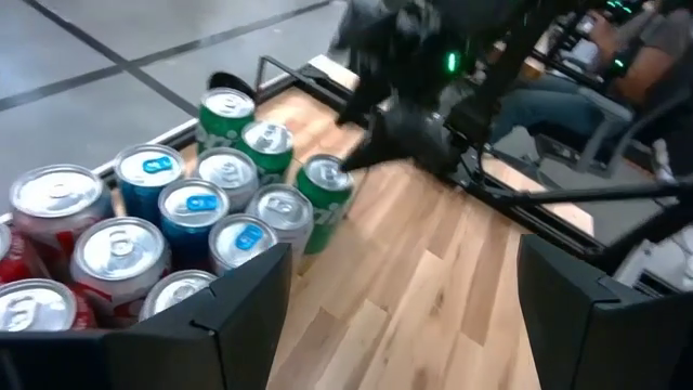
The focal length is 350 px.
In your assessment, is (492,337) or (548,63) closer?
(492,337)

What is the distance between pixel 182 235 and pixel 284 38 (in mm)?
2799

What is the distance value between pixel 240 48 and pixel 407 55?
248.4cm

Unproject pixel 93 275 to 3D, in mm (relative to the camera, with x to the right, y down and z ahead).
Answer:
(-174, 53, 236)

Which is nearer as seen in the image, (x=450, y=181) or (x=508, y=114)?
(x=450, y=181)

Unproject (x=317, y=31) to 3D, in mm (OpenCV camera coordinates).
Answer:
(-265, -1422, 2997)

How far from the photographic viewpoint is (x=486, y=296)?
0.558 metres

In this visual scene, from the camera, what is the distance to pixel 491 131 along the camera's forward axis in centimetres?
63.3

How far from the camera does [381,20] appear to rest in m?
0.258

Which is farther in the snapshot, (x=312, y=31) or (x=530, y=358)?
(x=312, y=31)

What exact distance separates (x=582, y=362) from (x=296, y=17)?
11.223ft

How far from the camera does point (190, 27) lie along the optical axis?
241.3 cm

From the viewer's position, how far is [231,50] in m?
2.385

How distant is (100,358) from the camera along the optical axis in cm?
3.8

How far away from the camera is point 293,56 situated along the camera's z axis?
8.495 ft

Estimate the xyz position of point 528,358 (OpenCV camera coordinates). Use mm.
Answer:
(262, 232, 504)

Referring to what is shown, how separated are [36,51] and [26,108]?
1.551ft

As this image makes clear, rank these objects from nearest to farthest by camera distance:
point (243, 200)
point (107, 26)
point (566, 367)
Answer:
point (566, 367)
point (243, 200)
point (107, 26)

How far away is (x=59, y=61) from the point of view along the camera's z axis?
1797 millimetres

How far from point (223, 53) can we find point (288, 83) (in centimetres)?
187.7

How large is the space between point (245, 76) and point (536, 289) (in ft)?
7.840

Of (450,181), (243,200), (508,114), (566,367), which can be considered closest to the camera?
(566,367)

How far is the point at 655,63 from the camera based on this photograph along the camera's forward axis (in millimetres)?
1387
